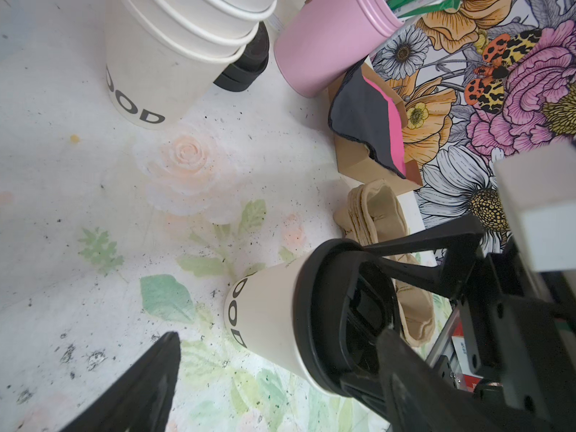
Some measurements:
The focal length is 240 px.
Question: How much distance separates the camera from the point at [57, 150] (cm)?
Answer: roughly 17.6cm

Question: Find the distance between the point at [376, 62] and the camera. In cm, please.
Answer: roughly 73.2cm

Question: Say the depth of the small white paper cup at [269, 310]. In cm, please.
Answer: roughly 17.1cm

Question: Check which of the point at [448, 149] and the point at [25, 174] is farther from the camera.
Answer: the point at [448, 149]

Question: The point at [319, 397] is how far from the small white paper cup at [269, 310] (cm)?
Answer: roughly 17.7cm

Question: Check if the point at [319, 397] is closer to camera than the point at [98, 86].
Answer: no

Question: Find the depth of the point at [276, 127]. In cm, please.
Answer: roughly 33.7cm

